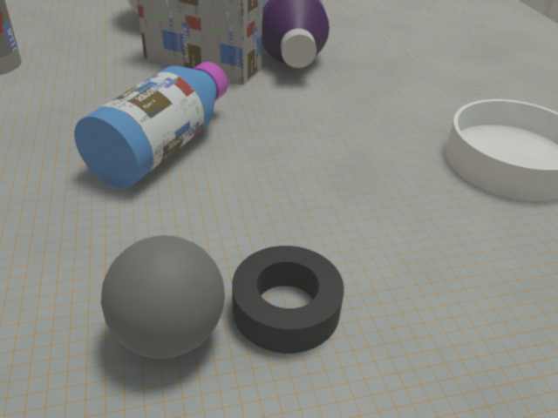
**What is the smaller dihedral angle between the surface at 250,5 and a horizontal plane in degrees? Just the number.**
90

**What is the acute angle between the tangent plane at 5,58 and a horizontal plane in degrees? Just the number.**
89

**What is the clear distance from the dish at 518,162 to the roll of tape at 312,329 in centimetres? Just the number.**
15

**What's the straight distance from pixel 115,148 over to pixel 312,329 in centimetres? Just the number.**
17

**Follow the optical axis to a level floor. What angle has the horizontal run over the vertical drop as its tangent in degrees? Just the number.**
51

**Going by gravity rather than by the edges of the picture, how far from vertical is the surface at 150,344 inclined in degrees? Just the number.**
1

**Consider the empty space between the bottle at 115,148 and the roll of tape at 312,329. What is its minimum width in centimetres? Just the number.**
10

